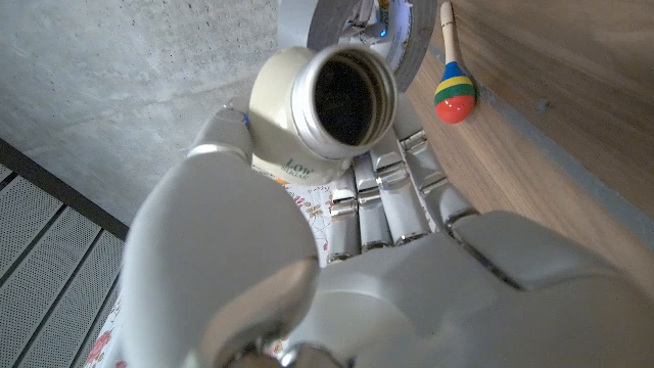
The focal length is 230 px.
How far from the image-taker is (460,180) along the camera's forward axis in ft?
1.457

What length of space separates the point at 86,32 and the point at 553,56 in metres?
1.081

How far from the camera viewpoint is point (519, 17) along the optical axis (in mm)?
237

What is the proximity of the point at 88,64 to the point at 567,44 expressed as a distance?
1.139 m

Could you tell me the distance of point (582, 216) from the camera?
0.229 m

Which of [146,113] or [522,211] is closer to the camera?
[522,211]

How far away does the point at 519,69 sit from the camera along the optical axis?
0.829 ft

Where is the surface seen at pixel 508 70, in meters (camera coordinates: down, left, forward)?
(-0.130, -0.219, 0.268)

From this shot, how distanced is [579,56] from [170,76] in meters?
1.000

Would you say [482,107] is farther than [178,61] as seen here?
No

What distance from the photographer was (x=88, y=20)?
66.2 centimetres

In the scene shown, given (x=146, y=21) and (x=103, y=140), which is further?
(x=103, y=140)

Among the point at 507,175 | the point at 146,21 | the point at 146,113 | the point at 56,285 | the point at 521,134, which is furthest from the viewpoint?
the point at 56,285

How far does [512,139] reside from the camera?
0.953ft

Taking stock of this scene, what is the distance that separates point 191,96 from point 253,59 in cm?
27.5

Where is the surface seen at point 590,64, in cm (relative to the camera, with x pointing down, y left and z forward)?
(-9.6, -22.3, 18.9)

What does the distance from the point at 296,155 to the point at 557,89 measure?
0.909ft

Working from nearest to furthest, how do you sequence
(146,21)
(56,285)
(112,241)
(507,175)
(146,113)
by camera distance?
(507,175) → (146,21) → (146,113) → (56,285) → (112,241)

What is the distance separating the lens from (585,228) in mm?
231

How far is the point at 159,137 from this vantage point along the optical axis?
94.8 centimetres

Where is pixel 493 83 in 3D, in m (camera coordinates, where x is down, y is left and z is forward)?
(-0.128, -0.223, 0.296)

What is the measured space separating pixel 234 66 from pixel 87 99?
528mm

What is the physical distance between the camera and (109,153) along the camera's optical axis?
95.7 cm
